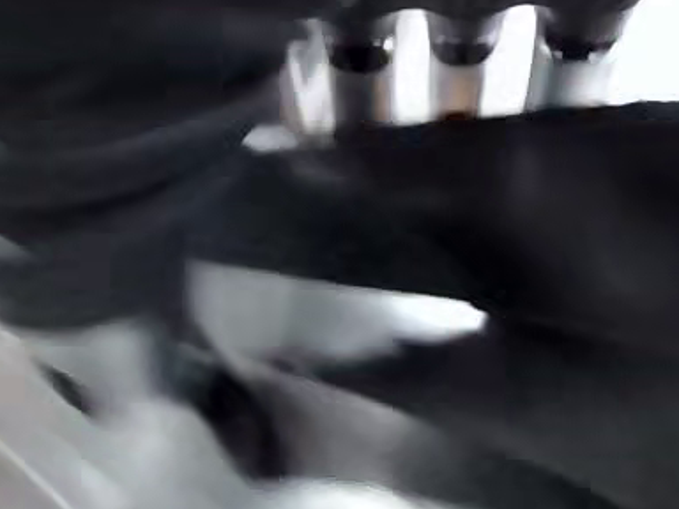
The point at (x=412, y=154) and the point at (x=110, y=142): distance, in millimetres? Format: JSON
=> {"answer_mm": 42}
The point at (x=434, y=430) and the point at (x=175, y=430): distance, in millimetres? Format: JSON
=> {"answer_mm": 53}
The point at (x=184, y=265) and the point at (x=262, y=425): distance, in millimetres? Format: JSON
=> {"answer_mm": 38}
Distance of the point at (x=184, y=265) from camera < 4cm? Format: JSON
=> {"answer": false}
